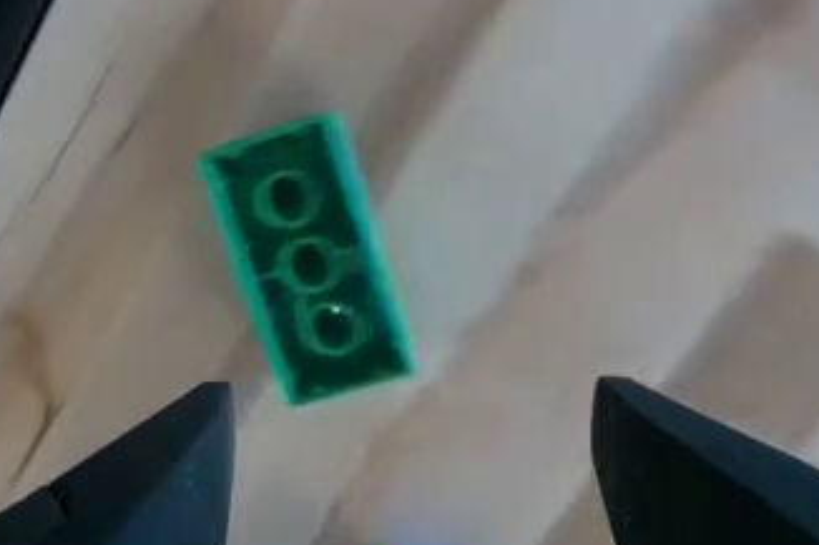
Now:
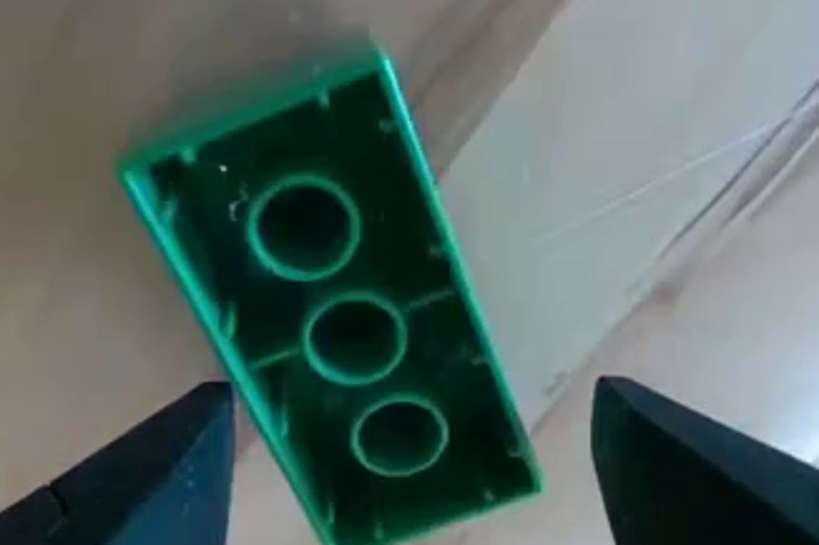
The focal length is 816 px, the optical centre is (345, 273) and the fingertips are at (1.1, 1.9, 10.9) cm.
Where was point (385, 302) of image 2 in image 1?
[322, 246]
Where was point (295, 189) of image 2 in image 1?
[281, 178]
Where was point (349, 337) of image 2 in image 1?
[304, 265]
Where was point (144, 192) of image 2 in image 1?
[210, 172]
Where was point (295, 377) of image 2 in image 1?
[278, 287]
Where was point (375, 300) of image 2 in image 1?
[317, 244]
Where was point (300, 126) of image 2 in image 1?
[287, 145]
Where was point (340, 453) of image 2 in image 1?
[297, 334]
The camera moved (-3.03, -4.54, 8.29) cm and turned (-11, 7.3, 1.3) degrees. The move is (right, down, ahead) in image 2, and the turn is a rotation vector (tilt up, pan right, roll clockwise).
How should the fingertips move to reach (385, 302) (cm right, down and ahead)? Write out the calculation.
In image 1: (322, 246)
Lens distortion: small
With the camera's turn undone = (322, 246) rotated by (11, -7.3, -1.3) degrees = (212, 86)
Disparity in y = 86 - 302 = -216 px
Pixels from centre = 86 - 273 = -187 px
Depth = (focal length × move down - pixels from centre × move ahead) / disparity = (816 × (-4.54) - (-187) × 8.29) / (-216) = (-3704.64 - (-1550.23)) / (-216) = -2154.41 / (-216) = 10.0 cm
Right of the camera = (x - centre x) × depth / focal length = (385 - 345) × 10.0 / 816 = 0.5 cm
Down from the camera = (y - centre y) × depth / focal length = (302 - 273) × 10.0 / 816 = 0.4 cm
From the fingertips = (right, down, depth) - fingertips = (0.5, 0.4, 10.0) - (1.1, 1.9, 10.9) = (-0.6, -1.5, -0.9) cm
Between the fingers? maybe
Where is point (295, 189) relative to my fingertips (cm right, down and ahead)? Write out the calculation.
In image 1: (281, 178)
Lens distortion: small
With the camera's turn undone = (281, 178) rotated by (11, -7.3, -1.3) degrees = (165, 13)
Disparity in y = 13 - 189 = -176 px
Pixels from centre = 13 - 273 = -260 px
Depth = (focal length × move down - pixels from centre × move ahead) / disparity = (816 × (-4.54) - (-260) × 8.29) / (-176) = (-3704.64 - (-2155.4)) / (-176) = -1549.24 / (-176) = 8.8 cm
Right of the camera = (x - centre x) × depth / focal length = (295 - 345) × 8.8 / 816 = -0.5 cm
Down from the camera = (y - centre y) × depth / focal length = (189 - 273) × 8.8 / 816 = -0.9 cm
From the fingertips = (right, down, depth) - fingertips = (-0.5, -0.9, 8.8) - (1.1, 1.9, 10.9) = (-1.6, -2.8, -2.1) cm
Between the fingers? no
